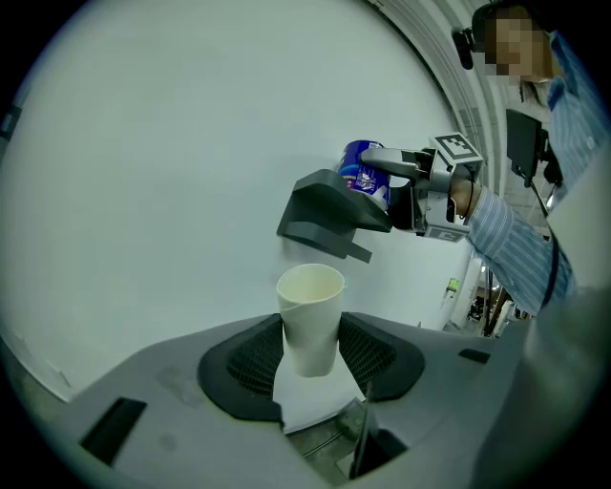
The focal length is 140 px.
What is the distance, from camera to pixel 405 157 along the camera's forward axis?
16.0cm

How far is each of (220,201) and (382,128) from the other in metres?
0.45

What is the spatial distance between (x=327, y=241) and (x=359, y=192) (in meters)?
0.08

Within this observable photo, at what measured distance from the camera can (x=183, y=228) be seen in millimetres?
171

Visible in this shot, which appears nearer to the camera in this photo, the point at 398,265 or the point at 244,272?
the point at 244,272

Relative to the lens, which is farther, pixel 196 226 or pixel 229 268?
pixel 229 268

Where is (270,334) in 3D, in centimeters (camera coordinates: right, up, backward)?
(-2.1, -5.1, -7.2)

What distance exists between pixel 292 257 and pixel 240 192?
140 millimetres

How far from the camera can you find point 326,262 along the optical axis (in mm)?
295

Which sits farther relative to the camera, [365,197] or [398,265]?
[398,265]

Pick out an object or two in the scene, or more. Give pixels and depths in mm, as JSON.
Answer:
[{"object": "old tube", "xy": [310, 321], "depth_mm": 75}]

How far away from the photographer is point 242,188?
0.658ft

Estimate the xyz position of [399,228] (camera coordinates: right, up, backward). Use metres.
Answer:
(0.169, 0.028, -0.241)

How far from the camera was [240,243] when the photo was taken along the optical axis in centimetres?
21.3

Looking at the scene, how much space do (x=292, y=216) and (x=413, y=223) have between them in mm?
209

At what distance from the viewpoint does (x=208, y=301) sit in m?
0.20

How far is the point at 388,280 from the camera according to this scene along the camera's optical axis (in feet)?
1.39

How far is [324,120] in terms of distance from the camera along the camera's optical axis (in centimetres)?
23.8
